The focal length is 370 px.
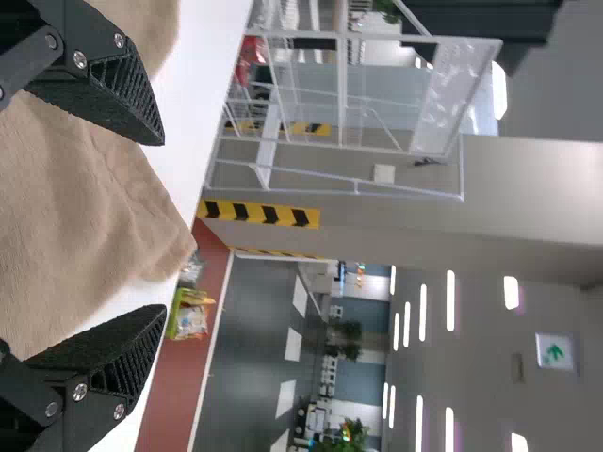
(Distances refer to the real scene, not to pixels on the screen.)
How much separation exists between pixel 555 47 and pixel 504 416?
151.75 inches

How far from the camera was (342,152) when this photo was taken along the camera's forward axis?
2.39 metres

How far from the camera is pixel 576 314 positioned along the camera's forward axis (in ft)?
8.92

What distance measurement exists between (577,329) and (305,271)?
500.0 cm

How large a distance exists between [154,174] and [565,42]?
462.8cm

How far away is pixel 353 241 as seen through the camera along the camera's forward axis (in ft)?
8.05

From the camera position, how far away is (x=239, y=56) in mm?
1508

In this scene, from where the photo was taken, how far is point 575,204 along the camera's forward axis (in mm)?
2074

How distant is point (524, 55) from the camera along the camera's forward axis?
1.90 m

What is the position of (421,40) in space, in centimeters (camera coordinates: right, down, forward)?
(38.8, -61.6, 123.6)

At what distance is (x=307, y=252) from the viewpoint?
9.264ft

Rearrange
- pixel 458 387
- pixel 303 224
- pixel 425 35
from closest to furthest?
1. pixel 425 35
2. pixel 303 224
3. pixel 458 387

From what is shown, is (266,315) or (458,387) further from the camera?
(458,387)

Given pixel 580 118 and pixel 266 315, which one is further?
pixel 266 315

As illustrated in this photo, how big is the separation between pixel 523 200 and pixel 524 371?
217.2cm

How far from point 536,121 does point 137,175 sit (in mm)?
4673

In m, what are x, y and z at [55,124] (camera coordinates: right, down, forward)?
(-0.183, -0.073, 0.268)

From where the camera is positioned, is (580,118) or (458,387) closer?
(580,118)

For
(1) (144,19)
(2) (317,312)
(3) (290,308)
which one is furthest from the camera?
(2) (317,312)

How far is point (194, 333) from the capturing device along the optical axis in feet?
6.31

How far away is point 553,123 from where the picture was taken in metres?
3.69

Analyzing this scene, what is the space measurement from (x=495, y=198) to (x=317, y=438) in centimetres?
822.0

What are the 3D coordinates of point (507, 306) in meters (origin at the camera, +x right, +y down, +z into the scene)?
(2.115, 0.872, 3.868)
